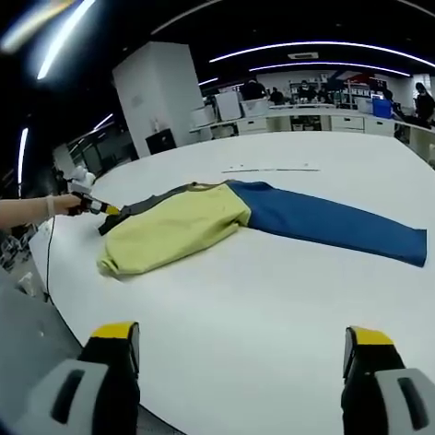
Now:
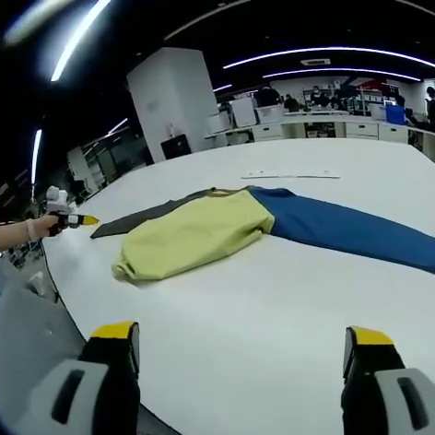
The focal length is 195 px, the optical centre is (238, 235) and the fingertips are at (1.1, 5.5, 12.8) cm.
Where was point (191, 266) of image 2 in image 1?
[170, 260]
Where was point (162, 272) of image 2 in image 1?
[143, 266]
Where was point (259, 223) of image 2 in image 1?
[236, 216]
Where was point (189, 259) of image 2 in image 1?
[169, 253]
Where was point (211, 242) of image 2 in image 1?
[190, 236]
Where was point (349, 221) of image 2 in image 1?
[327, 213]
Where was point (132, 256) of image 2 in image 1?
[115, 252]
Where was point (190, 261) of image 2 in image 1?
[170, 255]
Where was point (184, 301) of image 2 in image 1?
[165, 294]
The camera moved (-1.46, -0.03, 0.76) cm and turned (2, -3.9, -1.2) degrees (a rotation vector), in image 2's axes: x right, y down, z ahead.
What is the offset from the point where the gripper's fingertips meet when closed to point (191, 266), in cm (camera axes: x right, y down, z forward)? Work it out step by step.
In image 1: (170, 260)
Lens distortion: small
With the camera's turn undone = (170, 260) rotated by (-2, 3.9, 1.2) degrees = (184, 265)
Shift in x = 184 - 191 = -7 px, too small to triangulate
Depth by eye: about 29.5 cm
Right of the camera: about -7.3 cm
Down from the camera: about 4.8 cm
Offset = (right, down, depth) - fingertips = (-7.3, 4.8, 29.5) - (1.1, 5.5, 12.8) = (-8.4, -0.7, 16.7) cm
Between the fingers? no
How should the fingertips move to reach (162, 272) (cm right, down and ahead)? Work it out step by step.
In image 1: (143, 266)
Lens distortion: too large to triangulate
Depth by eye: about 29.3 cm
Right of the camera: about -12.1 cm
Down from the camera: about 5.9 cm
Offset = (right, down, depth) - fingertips = (-12.1, 5.9, 29.3) - (1.1, 5.5, 12.8) = (-13.2, 0.4, 16.5) cm
Between the fingers? no
